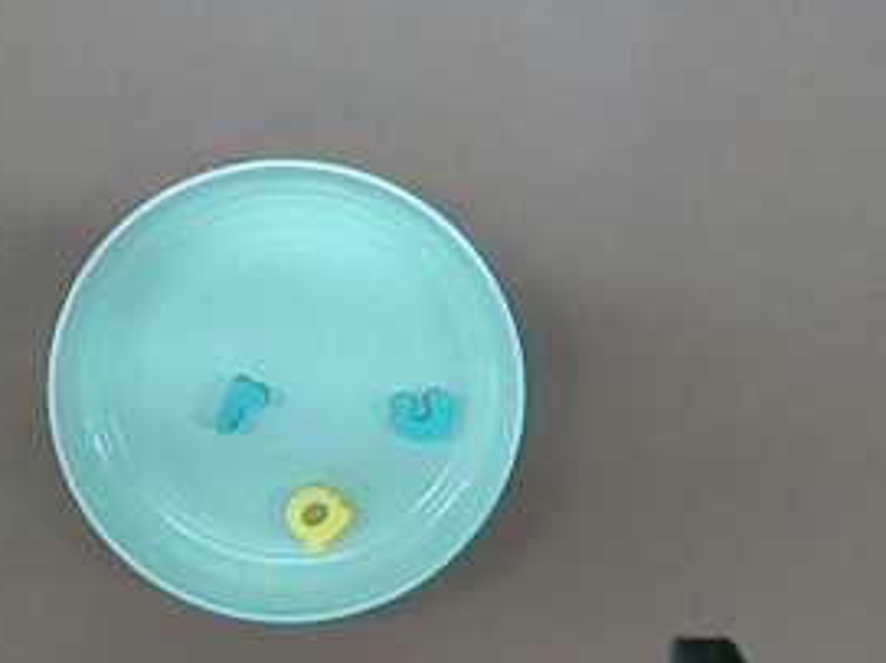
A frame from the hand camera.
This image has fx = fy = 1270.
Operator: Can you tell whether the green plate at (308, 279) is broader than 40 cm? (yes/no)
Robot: No.
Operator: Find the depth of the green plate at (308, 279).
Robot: 54.1 cm.
